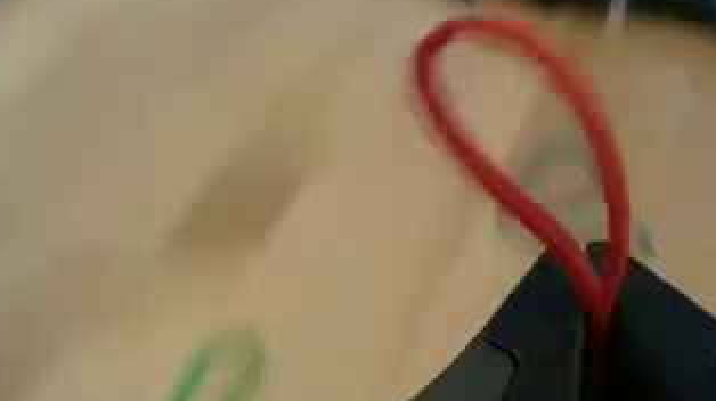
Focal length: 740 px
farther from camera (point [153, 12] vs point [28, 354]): Point [153, 12]
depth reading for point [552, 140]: 0.423 m
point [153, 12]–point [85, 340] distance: 0.253 m
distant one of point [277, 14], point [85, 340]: Point [277, 14]
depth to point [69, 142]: 0.439 m
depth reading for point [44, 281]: 0.376 m
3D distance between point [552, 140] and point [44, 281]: 0.271 m
